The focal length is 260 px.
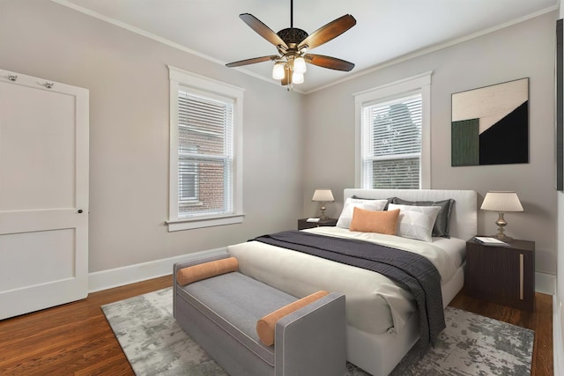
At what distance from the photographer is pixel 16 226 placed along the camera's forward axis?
2.33 metres

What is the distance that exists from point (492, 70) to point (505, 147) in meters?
0.91

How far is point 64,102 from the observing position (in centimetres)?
256

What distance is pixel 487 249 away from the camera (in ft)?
8.38

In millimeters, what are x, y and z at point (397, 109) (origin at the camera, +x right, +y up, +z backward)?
(1708, 1156, -3902)

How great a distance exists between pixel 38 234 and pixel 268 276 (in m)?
2.17

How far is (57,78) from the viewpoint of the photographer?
104 inches

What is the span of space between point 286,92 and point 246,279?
3648 mm

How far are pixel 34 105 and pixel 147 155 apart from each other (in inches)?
42.5

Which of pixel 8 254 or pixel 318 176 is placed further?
pixel 318 176

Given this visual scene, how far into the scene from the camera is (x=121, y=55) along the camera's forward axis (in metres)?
3.01

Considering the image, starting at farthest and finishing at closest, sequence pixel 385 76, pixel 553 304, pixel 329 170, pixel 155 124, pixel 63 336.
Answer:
pixel 329 170 > pixel 385 76 > pixel 155 124 > pixel 553 304 > pixel 63 336

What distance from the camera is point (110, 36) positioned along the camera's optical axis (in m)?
2.93

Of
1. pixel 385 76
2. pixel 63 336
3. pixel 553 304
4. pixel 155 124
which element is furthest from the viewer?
pixel 385 76

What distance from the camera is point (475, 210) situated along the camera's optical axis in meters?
3.08

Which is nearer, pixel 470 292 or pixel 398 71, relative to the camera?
pixel 470 292

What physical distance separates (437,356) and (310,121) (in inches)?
160

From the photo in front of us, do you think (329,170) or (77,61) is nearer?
(77,61)

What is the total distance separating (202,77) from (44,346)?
3.24m

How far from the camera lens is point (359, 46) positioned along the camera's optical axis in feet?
11.2

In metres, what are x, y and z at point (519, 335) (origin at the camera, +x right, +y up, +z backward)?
(1.79, -1.11, -2.00)

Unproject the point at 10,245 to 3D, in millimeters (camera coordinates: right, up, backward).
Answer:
(-2384, -502, -2322)

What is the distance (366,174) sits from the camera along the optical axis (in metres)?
4.28
